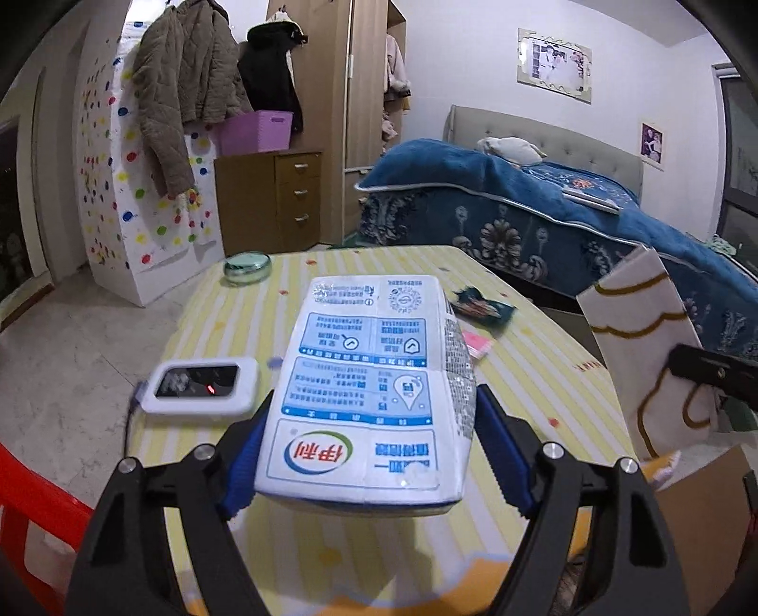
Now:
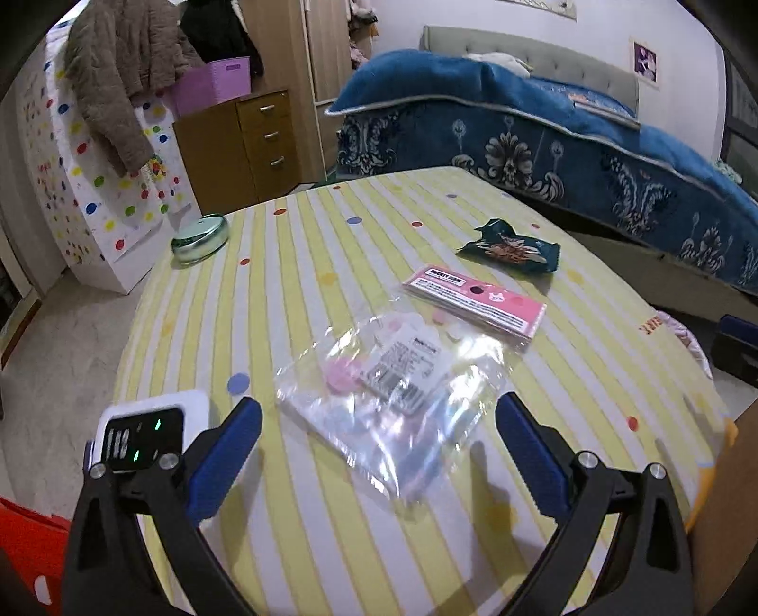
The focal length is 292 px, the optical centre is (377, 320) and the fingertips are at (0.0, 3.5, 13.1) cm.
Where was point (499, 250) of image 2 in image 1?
[467, 307]
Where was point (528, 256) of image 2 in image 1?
[487, 312]
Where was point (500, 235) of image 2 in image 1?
[470, 298]
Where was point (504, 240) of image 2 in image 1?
[472, 301]
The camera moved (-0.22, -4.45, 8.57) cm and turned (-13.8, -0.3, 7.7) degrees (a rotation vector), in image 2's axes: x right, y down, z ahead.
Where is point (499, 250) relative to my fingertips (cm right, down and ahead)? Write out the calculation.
Match in image 1: (467, 307)
Lens distortion: too large to triangulate
Depth by eye ≈ 20.2 cm
Right of the camera ≈ 9.1 cm
Down from the camera ≈ -5.3 cm
From the fingertips = (right, down, depth) - fingertips = (9.1, -5.3, 20.2) - (0.0, 3.5, 13.1) = (9.1, -8.8, 7.1) cm
Between the fingers? no
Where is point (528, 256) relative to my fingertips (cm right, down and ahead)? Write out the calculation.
Match in image 1: (487, 312)
Lens distortion: too large to triangulate
Depth by eye ≈ 19.0 cm
Right of the camera ≈ 11.0 cm
Down from the camera ≈ -4.7 cm
From the fingertips = (right, down, depth) - fingertips = (11.0, -4.7, 19.0) - (0.0, 3.5, 13.1) = (11.0, -8.2, 5.9) cm
Between the fingers? no
